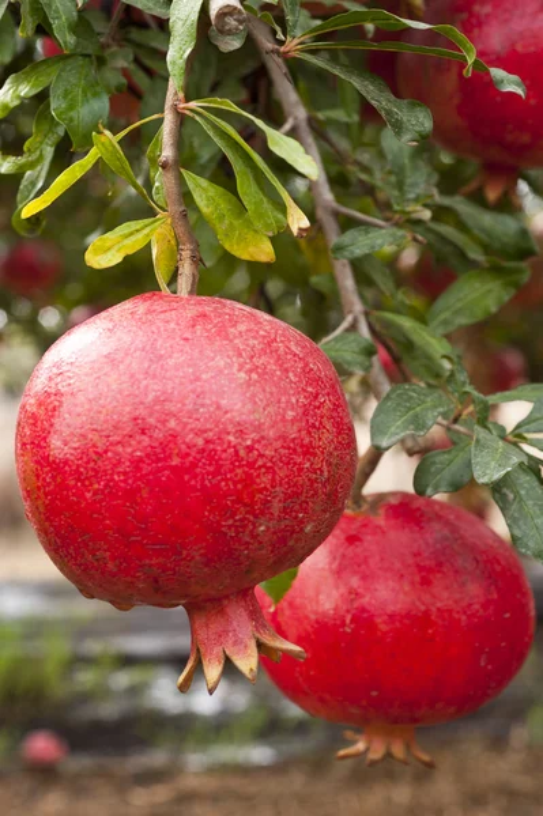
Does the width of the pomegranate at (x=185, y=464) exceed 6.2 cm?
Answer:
yep
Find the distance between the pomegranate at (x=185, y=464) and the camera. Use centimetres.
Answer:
41.2
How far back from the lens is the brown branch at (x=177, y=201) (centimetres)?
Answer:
44.6
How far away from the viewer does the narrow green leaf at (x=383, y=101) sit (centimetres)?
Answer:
49.8
